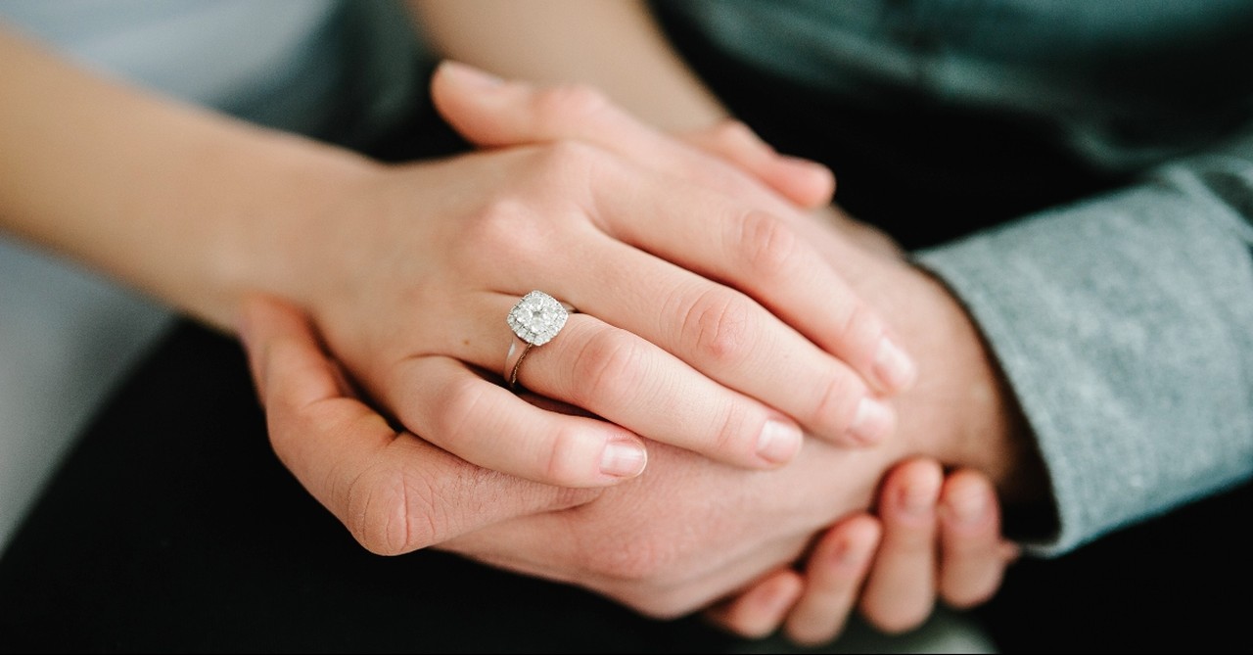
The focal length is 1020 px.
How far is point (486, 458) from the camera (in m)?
0.207
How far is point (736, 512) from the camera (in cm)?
23.6
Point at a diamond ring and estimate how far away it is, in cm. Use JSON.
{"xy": [533, 328], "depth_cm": 21.3}
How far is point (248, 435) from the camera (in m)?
0.269
